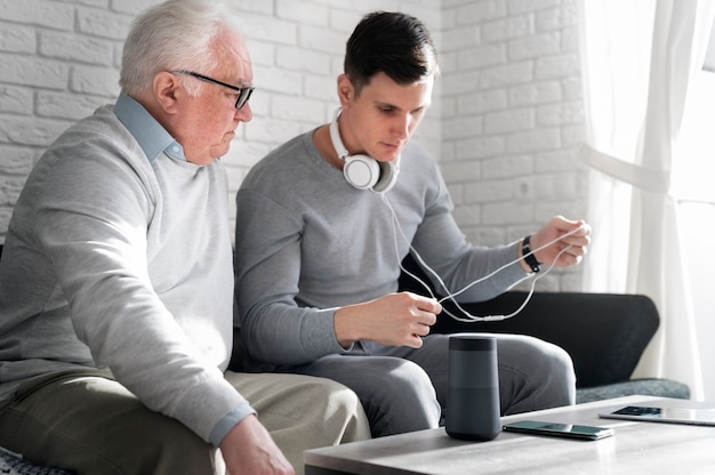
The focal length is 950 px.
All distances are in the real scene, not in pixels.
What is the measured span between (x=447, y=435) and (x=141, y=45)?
0.99 metres

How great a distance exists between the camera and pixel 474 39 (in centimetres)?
354

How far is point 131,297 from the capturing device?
56.6 inches

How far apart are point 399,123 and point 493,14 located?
1.51 meters

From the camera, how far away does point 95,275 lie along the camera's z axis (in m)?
1.46

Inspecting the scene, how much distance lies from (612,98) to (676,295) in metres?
0.66

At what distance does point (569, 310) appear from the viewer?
269cm

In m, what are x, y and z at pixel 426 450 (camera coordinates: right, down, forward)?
(0.10, 0.32, 1.42)

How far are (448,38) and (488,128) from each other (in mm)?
404

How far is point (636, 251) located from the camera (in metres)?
2.95

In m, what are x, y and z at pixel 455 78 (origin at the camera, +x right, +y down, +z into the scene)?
(0.37, -0.60, 3.60)

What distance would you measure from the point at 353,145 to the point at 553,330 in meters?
0.87

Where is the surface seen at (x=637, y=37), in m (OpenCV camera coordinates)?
(0.88, -0.63, 3.00)

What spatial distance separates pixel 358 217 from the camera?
2.24 m

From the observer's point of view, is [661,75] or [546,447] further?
[661,75]

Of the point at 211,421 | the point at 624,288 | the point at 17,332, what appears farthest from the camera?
the point at 624,288

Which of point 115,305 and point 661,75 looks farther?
point 661,75

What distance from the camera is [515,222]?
339 cm

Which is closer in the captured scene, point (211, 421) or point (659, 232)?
point (211, 421)

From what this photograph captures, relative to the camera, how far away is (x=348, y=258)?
87.6 inches

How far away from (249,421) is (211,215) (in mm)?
751

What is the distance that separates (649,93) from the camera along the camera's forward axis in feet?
9.59

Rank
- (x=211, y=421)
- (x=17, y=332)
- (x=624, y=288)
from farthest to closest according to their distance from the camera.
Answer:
(x=624, y=288)
(x=17, y=332)
(x=211, y=421)
